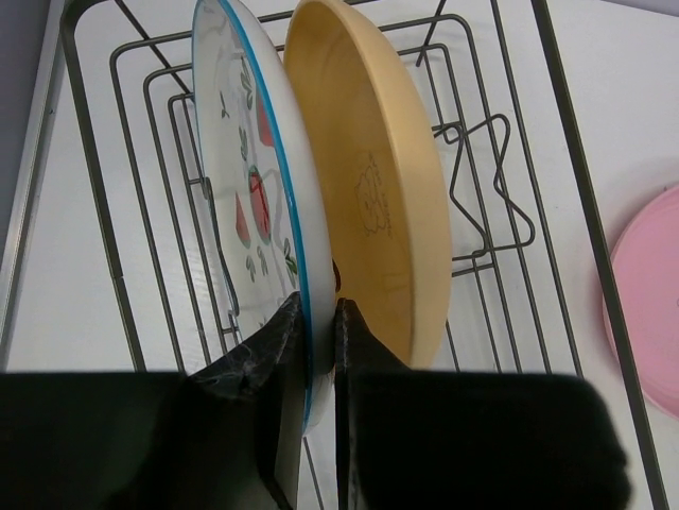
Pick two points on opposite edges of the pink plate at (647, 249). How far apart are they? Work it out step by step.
True size ≈ 14.8 cm
Edge pixels: (645, 206), (645, 394)
Apparent size = 394 - 206 = 188 px
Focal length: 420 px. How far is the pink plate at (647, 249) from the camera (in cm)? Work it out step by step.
Depth = focal length * true size / apparent size = 420 * 14.8 / 188 = 33.1 cm
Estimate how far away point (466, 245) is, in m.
0.327
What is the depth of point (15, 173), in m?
0.315
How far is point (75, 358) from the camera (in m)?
0.308
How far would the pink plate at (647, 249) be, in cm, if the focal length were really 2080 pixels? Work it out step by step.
Depth = focal length * true size / apparent size = 2080 * 14.8 / 188 = 163.7 cm
